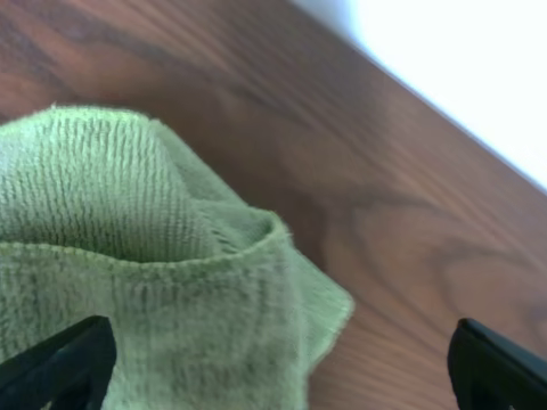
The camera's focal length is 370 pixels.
Is the spot at pixel [416, 50] nearer than 50 cm to the camera or not? Yes.
the spot at pixel [537, 78] vs the spot at pixel [86, 273], which is further away The spot at pixel [537, 78].
Which is closer: the spot at pixel [539, 52], the spot at pixel [6, 48]? The spot at pixel [6, 48].
How much is the distance from the spot at pixel [398, 223] to the spot at pixel [6, 48]? No need to be exact. 23 cm.
How much deeper does the spot at pixel [398, 223] sit in the image than the spot at pixel [244, 318]? No need to be exact. 13 cm.
How far is the spot at pixel [416, 50] to the spot at pixel [244, 318]? No need to be exact. 22 cm.
